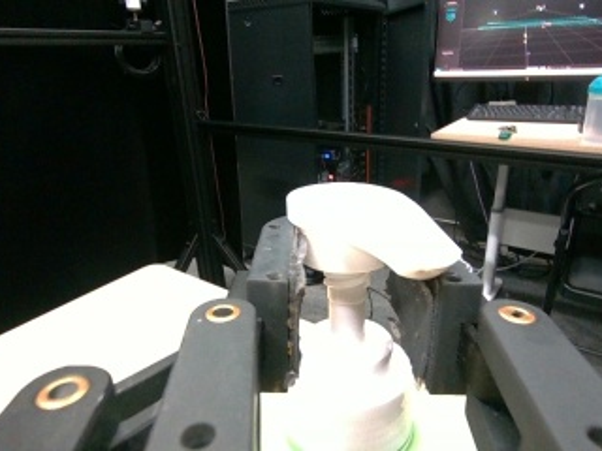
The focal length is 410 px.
depth reading for the surface at <364, 83> ... 2.00m
estimated 3D distance, the surface at <416, 46> to the surface at <396, 123> ... 0.36m
more remote of the surface at <98, 232> and the surface at <586, 228> ... the surface at <98, 232>
the surface at <416, 46> depth value ... 1.47m
the surface at <290, 66> distance from lens ... 1.52m
the surface at <301, 123> distance to camera ... 1.58m
the surface at <396, 123> depth estimate ... 1.76m
